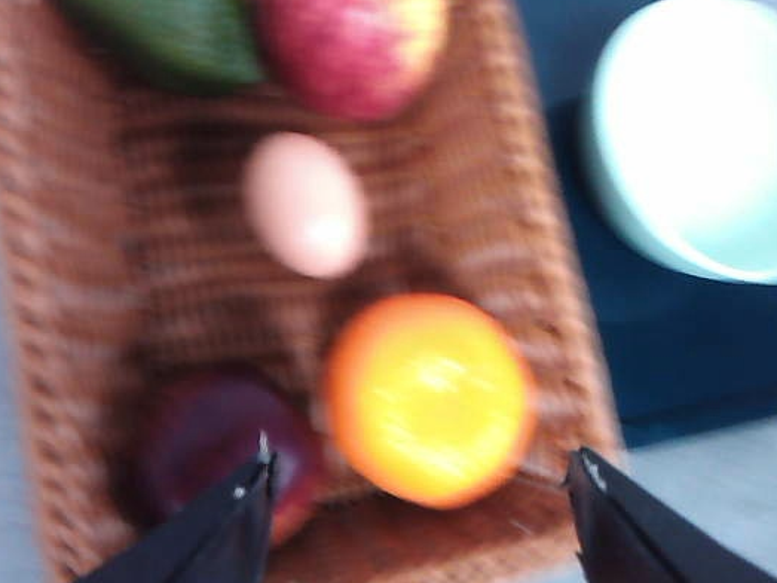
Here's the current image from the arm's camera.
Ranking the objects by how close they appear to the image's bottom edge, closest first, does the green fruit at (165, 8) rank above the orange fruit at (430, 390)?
no
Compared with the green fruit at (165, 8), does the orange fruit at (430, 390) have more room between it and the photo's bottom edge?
no
